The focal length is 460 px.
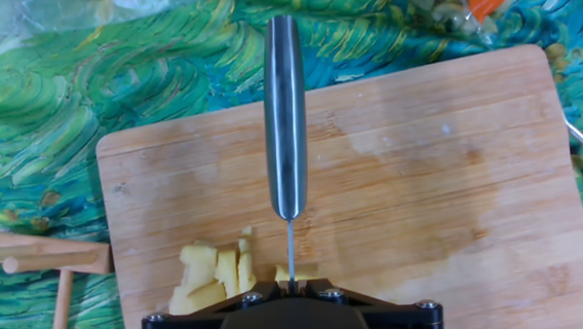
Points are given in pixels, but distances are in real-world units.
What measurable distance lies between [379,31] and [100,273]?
10.59 inches

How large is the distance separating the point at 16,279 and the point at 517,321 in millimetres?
351

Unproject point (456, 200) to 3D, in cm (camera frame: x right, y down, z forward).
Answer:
(11.2, 2.5, 31.5)

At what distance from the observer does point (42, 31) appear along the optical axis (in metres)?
0.36

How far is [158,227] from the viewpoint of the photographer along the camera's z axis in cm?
32.6

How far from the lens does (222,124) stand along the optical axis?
334mm

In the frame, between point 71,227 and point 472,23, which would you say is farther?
point 71,227

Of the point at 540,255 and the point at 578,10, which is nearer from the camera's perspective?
the point at 540,255

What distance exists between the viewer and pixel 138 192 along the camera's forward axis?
0.33 m

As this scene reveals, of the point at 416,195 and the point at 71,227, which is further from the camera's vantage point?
the point at 71,227

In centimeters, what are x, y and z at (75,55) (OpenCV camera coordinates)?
(-16.4, -8.3, 35.6)

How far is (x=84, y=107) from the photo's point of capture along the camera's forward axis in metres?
0.35

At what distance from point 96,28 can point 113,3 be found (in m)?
0.02

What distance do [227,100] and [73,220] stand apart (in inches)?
5.65

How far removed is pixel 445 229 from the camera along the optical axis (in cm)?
31.3

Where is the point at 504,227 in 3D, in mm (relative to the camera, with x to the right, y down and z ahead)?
(143, 42, 311)

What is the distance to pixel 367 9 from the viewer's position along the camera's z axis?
1.146 ft

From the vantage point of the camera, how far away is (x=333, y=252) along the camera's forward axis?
31.6 centimetres

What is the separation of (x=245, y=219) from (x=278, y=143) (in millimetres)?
165

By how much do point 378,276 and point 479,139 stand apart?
117 mm

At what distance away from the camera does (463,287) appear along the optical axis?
308 mm
